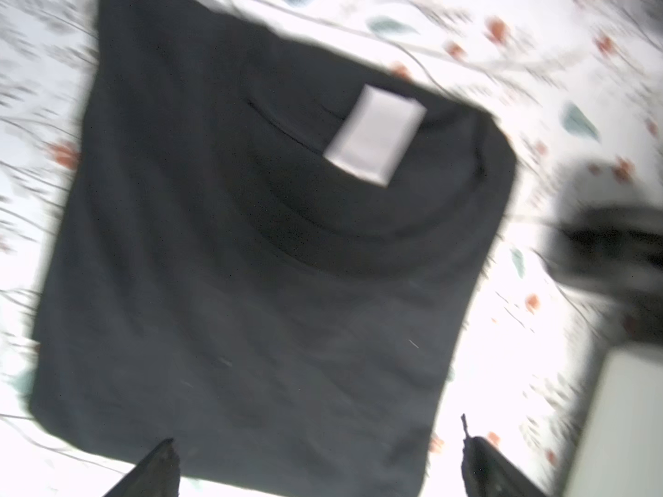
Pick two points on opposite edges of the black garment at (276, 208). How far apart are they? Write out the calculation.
True size ≈ 23.5 cm
Endpoints: (210, 479), (316, 48)
Apparent size = sqrt((316 - 210)^2 + (479 - 48)^2) = 444 px
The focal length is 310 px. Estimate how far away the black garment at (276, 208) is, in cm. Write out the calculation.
Distance from the camera = focal length * true size / apparent size = 310 * 23.5 / 444 = 16.4 cm
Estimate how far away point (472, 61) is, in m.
0.20
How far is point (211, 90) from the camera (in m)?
0.16
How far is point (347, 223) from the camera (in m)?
0.17
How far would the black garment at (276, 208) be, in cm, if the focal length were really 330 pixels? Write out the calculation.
Distance from the camera = focal length * true size / apparent size = 330 * 23.5 / 444 = 17.5 cm
